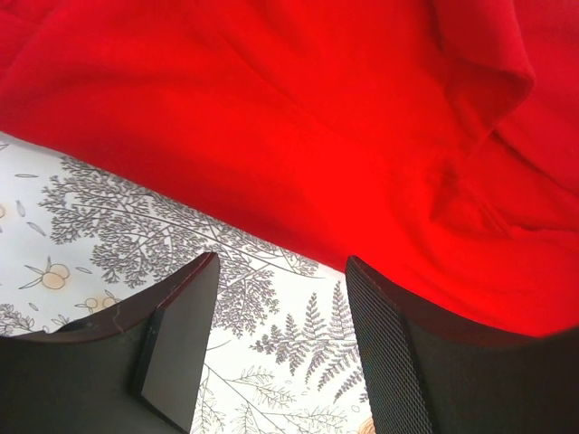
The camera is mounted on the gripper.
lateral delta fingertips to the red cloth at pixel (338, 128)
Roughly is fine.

0.03 meters to the right.

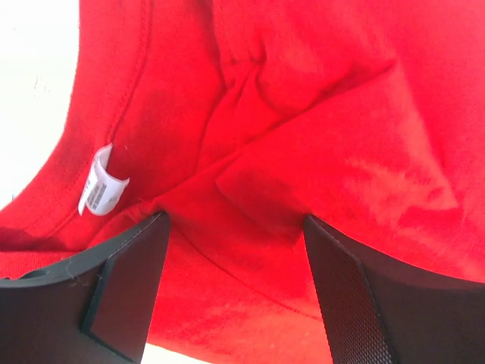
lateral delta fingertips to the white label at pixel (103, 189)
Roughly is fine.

0.06 meters to the left.

